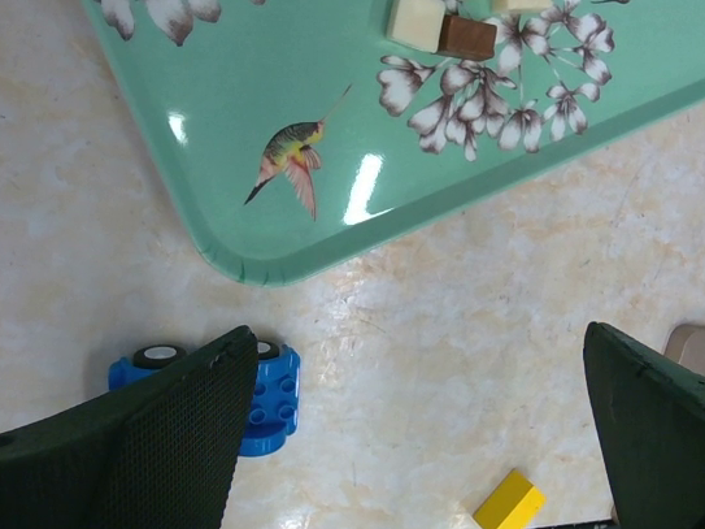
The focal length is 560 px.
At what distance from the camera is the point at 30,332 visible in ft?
0.93

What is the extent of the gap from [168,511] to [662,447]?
87 mm

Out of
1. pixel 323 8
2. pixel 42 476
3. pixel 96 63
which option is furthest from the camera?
pixel 323 8

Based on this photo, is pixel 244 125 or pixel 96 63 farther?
pixel 244 125

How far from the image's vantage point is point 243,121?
0.953 feet

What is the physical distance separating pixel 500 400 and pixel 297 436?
0.508ft

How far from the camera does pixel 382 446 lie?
1.239ft

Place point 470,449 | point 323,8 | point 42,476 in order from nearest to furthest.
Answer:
point 42,476 < point 323,8 < point 470,449

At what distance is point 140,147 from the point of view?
28.1 cm

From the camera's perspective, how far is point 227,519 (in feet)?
1.14

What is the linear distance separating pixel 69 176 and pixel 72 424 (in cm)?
21.4

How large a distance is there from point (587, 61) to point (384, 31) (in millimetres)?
150

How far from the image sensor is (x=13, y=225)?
0.888 ft

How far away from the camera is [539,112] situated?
35.5 cm

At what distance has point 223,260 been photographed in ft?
0.97

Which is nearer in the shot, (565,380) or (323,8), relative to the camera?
(323,8)

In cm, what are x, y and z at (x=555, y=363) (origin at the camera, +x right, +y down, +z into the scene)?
(15.8, 7.7, 42.2)

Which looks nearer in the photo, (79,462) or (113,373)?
(79,462)

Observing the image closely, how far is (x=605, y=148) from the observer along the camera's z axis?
0.39 m

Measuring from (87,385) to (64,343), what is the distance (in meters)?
0.03

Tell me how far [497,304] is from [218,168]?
0.21 metres

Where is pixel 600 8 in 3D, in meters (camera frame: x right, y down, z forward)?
(0.164, -0.170, 0.352)

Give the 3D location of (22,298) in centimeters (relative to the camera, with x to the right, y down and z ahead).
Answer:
(-15.2, 1.6, 27.9)
